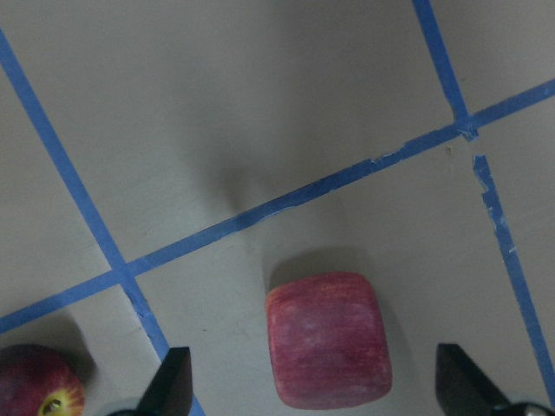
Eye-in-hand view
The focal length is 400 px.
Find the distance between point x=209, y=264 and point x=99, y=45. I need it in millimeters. 124
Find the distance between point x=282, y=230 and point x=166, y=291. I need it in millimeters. 72
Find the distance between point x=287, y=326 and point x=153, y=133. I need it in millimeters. 119
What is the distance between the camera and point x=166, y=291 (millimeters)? 221
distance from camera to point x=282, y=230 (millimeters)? 217
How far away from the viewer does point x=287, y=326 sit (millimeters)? 202
